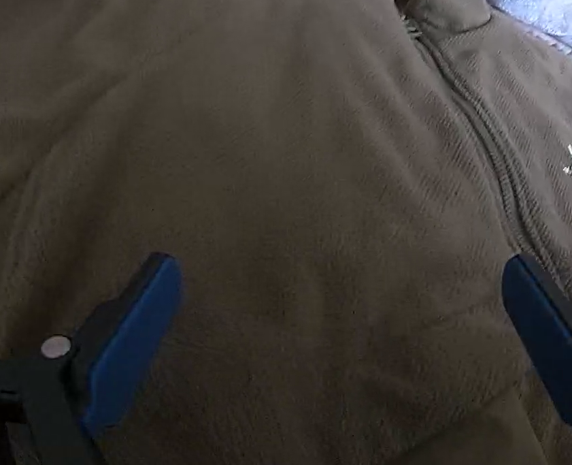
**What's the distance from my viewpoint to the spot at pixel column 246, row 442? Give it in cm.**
11.2 centimeters from the camera.

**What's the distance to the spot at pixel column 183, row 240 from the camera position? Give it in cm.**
Depth: 14.4 centimeters.

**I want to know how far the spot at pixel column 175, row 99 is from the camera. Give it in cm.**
Roughly 16.8 centimeters.

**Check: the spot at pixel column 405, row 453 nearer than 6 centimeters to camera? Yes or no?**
No.

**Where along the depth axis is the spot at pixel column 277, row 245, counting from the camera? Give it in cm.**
Roughly 15.4 centimeters.

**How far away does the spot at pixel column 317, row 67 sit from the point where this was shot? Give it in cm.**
Its depth is about 20.7 centimeters.

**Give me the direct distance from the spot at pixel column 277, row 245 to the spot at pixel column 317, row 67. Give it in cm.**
Around 10.6 centimeters.

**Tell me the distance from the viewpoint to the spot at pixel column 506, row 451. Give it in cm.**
Somewhere near 11.3 centimeters.

